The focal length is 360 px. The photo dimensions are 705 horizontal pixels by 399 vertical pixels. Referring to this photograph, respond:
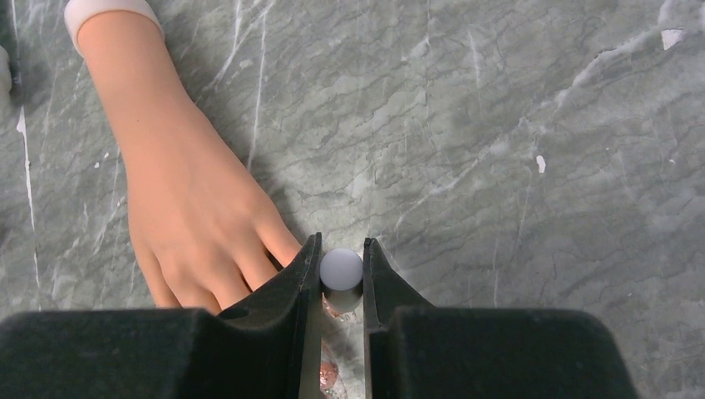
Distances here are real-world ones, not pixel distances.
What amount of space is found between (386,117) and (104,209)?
20.2cm

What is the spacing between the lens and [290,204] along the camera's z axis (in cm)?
20.2

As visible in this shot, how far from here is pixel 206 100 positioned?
0.743 feet

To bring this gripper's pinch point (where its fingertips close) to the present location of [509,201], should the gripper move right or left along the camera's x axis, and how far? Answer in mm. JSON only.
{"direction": "right", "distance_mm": 76}

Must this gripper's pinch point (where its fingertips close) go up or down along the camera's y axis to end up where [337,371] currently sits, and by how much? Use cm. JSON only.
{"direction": "down", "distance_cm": 6.3}

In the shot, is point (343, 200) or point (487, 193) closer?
point (487, 193)

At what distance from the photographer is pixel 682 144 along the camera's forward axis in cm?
15.0

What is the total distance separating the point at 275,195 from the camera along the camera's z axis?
0.20m

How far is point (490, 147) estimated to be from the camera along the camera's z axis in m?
0.17

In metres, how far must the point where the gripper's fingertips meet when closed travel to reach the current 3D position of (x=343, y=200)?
0.05

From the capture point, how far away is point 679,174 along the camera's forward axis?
0.15 metres

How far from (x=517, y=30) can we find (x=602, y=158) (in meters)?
0.07

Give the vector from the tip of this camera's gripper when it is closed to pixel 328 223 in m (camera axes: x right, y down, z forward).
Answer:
(-0.010, -0.005, 0.045)

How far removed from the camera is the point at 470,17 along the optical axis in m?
0.18

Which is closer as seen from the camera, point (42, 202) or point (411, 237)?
point (411, 237)

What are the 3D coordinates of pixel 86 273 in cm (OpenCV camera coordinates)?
(-18.7, 5.2, 24.4)

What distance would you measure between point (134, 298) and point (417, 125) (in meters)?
0.21

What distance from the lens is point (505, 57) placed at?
17.4 centimetres

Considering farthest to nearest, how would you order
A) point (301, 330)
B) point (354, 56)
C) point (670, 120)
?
point (354, 56) > point (670, 120) > point (301, 330)

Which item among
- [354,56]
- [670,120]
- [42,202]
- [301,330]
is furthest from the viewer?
[42,202]

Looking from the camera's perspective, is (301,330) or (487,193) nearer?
(301,330)

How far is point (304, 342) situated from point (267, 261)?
106 mm

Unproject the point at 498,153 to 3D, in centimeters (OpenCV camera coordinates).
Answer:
(6.6, -2.1, 17.1)

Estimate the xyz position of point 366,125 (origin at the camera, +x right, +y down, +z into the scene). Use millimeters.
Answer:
(4, -38, 193)

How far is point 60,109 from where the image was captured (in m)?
0.27

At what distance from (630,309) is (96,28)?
29.9 centimetres

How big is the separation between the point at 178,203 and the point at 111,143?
0.371ft
